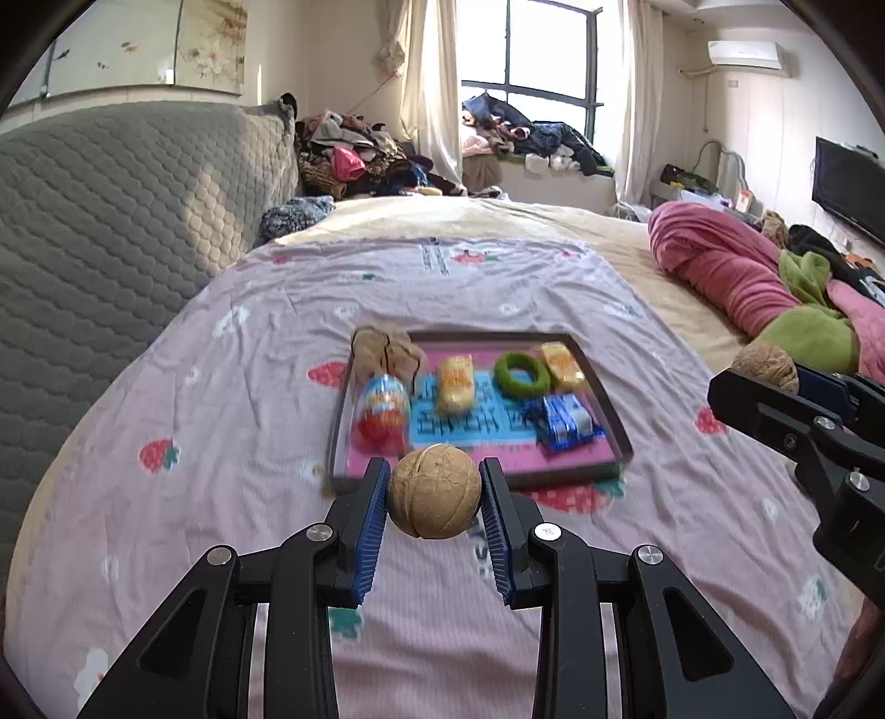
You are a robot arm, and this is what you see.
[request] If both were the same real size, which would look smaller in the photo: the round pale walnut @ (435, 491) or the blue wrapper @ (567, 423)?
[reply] the blue wrapper
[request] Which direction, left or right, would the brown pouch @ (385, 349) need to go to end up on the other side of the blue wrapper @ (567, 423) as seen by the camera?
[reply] right
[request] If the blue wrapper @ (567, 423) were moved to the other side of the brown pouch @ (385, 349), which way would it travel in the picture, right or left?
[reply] left
